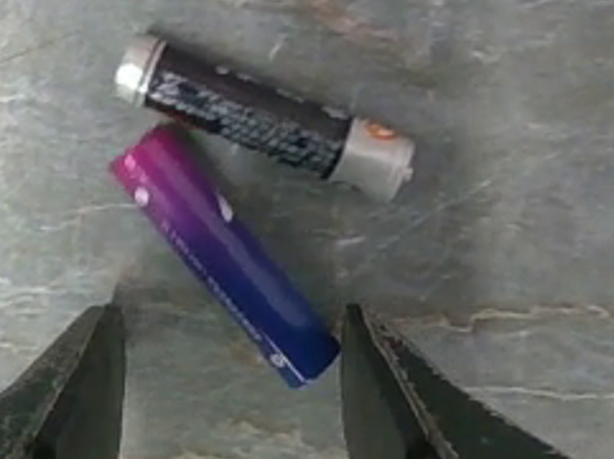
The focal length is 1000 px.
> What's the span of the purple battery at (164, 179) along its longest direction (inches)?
Around 1.7 inches long.
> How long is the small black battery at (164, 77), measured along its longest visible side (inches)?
It comes to about 1.7 inches.
